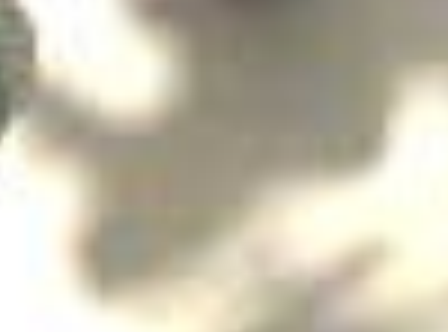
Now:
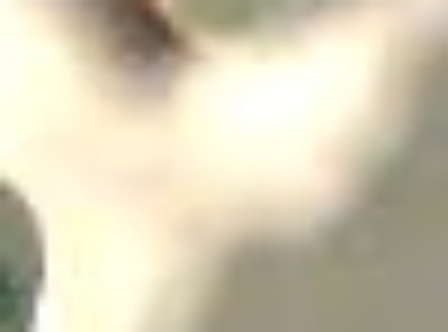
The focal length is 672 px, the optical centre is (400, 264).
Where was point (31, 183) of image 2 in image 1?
[43, 26]
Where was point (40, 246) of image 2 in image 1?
[29, 82]
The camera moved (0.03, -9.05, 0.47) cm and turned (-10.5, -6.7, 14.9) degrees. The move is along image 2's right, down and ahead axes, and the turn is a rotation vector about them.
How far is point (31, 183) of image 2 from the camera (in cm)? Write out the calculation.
Same point in image 1: (43, 26)
Lens distortion: too large to triangulate
Depth by eye ≈ 28.9 cm
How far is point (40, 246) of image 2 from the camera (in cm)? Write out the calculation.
Same point in image 1: (29, 82)
Lens distortion: too large to triangulate
Depth by eye ≈ 29.2 cm
